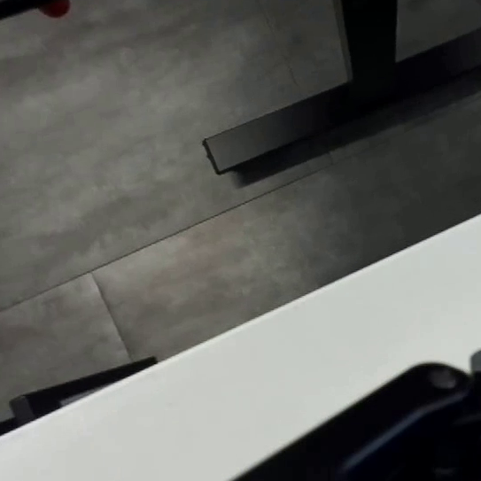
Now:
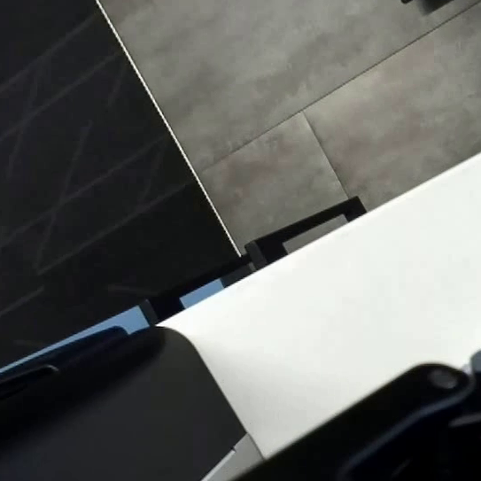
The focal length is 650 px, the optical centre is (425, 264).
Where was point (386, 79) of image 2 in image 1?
[192, 246]
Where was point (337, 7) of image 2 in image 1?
[144, 171]
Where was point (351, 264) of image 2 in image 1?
[156, 412]
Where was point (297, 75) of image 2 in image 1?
[90, 234]
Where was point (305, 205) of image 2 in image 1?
[80, 377]
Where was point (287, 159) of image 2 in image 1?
[65, 324]
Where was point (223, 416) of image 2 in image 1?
out of view
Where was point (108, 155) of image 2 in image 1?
out of view
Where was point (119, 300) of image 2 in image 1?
out of view
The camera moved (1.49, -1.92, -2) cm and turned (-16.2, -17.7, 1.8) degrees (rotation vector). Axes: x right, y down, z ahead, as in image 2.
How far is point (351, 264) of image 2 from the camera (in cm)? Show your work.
In image 1: (156, 412)
Lens distortion: small
With the camera's turn undone = (156, 412) rotated by (16.2, 17.7, -1.8) degrees = (377, 225)
Shift in y = 225 − 264 = -39 px
Pixels from centre = 225 − 264 = -39 px
Depth = (focal length × move down − pixels from centre × move ahead) / shift = (650 × (-1.92) − (-39) × (-2)) / (-39) = (-1248 − 78) / (-39) = -1326 / (-39) = 34.0 cm
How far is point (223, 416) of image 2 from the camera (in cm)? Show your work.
In image 1: out of view, so can't triangulate
Estimated depth ≈ 37.1 cm
